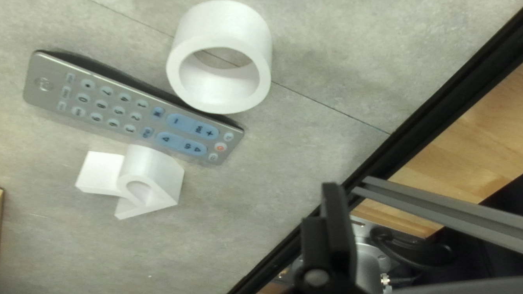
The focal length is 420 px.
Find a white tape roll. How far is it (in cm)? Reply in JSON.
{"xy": [222, 24], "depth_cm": 25.3}
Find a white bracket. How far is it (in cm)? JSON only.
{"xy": [138, 176], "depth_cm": 34.5}
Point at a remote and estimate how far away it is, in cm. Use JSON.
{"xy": [76, 87], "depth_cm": 28.9}
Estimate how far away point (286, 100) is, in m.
0.338
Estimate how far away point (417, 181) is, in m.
0.426
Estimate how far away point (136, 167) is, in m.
0.348
